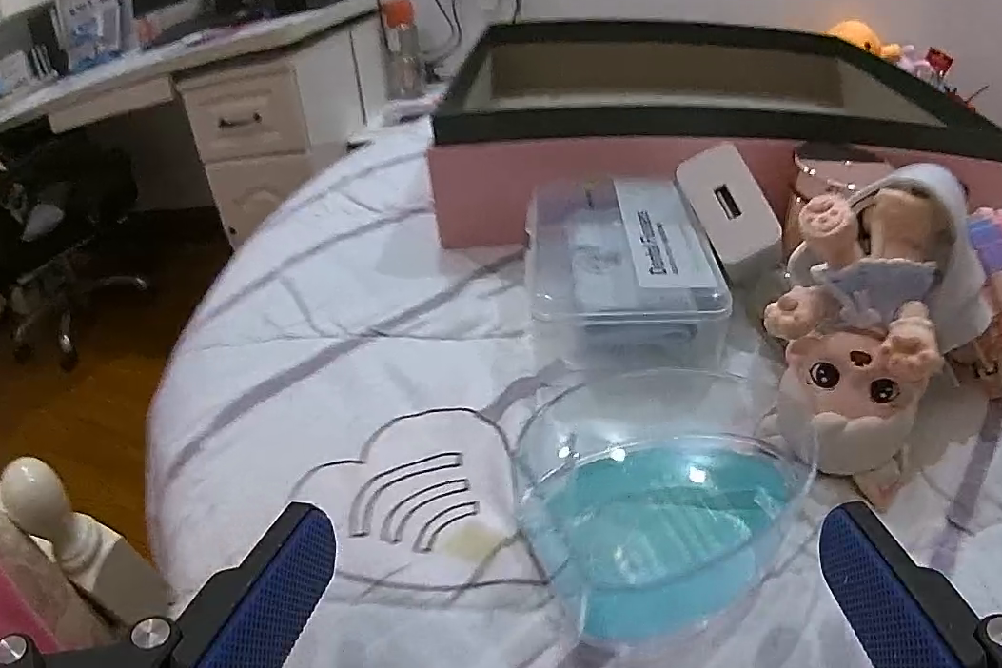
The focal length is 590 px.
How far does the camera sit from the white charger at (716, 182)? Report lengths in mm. 191 millimetres
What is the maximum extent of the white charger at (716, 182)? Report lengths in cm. 4.6 centimetres
